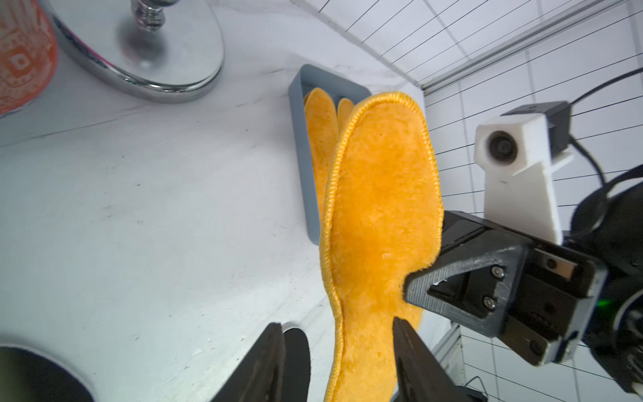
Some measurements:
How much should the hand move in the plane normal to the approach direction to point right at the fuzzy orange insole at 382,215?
1.0 in to the right / 1.2 in up.
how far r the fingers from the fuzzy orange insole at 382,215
Roughly 2.1 in.
